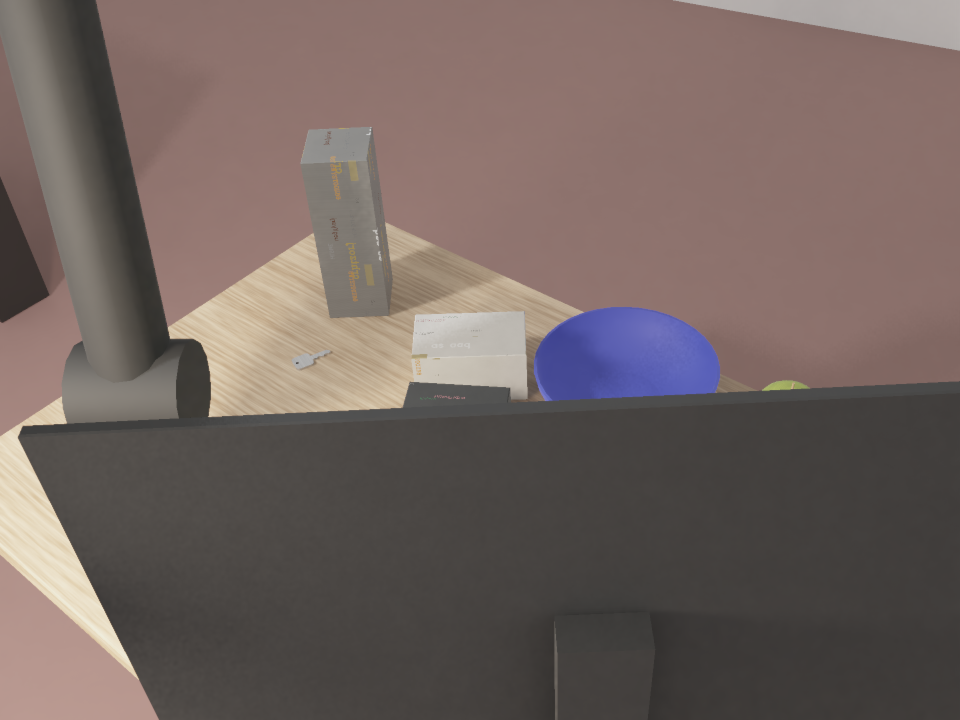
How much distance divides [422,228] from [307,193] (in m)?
1.39

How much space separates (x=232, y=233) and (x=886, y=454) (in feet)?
7.27

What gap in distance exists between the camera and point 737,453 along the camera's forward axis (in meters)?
0.52

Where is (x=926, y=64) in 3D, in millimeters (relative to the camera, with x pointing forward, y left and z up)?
(3012, -1297, 858)

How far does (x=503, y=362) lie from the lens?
1.10 m

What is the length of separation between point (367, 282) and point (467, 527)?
2.333ft

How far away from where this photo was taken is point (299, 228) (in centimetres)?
254.8

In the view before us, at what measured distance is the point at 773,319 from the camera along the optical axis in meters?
2.20

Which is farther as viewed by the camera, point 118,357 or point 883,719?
point 118,357

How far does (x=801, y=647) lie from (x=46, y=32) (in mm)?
673

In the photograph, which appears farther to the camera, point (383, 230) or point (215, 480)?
point (383, 230)

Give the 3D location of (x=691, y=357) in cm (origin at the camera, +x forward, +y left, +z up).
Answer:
(113.6, -23.2, 0.3)

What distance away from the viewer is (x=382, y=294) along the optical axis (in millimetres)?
1238

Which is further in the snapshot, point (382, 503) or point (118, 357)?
point (118, 357)

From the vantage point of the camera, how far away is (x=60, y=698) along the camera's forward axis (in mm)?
1614

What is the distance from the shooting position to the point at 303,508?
0.54 m

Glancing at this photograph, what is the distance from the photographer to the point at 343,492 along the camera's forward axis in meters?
0.53
